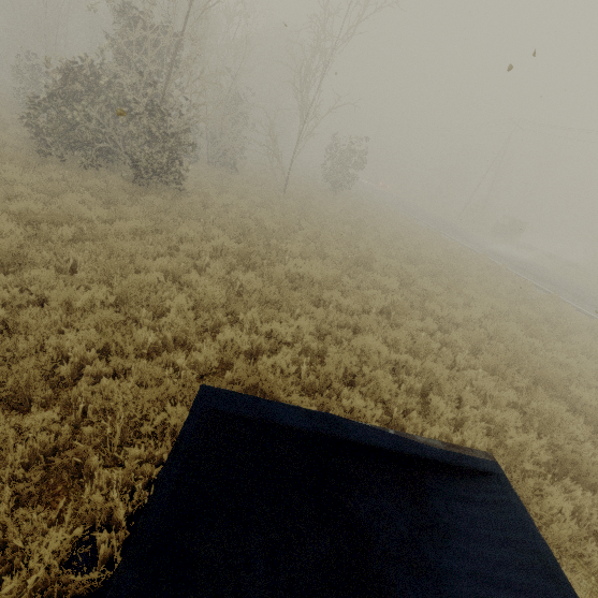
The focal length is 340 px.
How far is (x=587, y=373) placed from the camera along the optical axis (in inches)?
340

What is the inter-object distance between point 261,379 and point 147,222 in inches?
252

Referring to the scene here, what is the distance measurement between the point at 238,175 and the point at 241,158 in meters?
6.37

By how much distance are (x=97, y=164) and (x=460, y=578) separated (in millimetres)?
14924

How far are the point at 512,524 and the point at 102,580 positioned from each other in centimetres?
314

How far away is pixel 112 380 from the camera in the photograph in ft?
14.7

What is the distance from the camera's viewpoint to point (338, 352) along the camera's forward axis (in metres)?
6.34

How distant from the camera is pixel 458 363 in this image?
308 inches

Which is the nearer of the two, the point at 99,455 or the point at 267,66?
the point at 99,455

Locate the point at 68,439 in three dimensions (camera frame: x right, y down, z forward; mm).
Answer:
(-2358, 1440, 3509)

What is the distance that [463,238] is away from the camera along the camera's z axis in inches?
1054

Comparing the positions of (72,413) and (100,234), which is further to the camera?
(100,234)

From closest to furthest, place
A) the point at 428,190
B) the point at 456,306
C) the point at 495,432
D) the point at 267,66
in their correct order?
the point at 495,432 < the point at 456,306 < the point at 267,66 < the point at 428,190

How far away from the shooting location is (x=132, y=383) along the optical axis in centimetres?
449

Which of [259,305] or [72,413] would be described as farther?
[259,305]

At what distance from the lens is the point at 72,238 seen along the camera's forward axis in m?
7.78

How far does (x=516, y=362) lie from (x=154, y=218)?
34.2 feet

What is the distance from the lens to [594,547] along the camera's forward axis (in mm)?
4457

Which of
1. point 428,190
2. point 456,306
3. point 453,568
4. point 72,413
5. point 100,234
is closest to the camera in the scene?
point 453,568

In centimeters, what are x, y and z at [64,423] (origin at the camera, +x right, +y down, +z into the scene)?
(-260, 139, 382)

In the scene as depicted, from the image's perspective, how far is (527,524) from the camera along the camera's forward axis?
2.62 metres

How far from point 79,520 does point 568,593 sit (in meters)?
3.76

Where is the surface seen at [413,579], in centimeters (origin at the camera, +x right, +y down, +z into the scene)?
(81, 197, 237)
